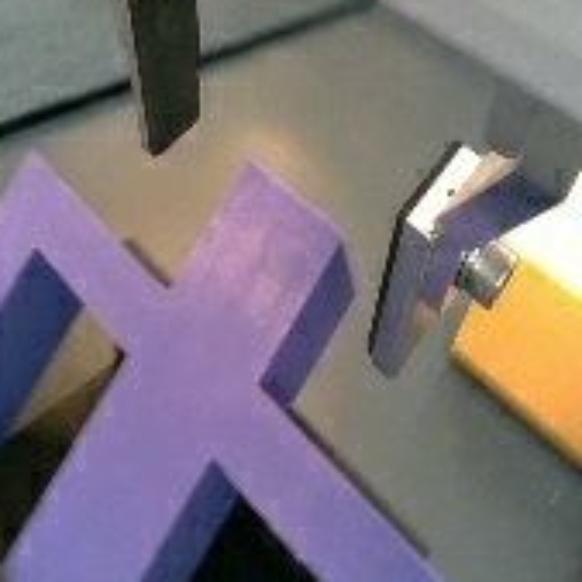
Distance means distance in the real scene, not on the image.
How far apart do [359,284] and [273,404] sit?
16.4cm

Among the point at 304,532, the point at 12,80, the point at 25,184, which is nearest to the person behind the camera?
the point at 304,532

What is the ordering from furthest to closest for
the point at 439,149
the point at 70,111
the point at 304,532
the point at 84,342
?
the point at 439,149
the point at 70,111
the point at 84,342
the point at 304,532

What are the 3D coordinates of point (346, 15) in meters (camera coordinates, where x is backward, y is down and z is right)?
(-0.512, -0.190, 0.050)

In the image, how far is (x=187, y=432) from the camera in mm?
121

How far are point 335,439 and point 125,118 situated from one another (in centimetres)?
20.1

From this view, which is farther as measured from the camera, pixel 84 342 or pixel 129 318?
pixel 84 342

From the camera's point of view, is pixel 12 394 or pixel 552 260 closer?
pixel 12 394

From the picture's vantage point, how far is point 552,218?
24.0 cm

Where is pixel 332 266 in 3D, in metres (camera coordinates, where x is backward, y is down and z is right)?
(-0.127, -0.004, 0.009)

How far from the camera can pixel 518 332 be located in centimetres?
23.2

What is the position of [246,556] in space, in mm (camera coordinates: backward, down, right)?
(-168, 64, -14)

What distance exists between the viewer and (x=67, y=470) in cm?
12.6

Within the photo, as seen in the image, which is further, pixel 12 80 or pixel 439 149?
pixel 439 149

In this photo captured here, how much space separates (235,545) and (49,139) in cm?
21.1

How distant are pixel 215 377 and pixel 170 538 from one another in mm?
30

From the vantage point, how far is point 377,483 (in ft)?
0.674

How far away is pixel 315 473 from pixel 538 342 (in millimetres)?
151

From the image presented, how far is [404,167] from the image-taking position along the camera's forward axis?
0.361 metres

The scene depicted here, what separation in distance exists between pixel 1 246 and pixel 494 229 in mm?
130

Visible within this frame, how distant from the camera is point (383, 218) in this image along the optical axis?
318 millimetres

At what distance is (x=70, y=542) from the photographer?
12.1 cm

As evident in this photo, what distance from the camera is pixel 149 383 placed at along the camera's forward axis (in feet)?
0.415
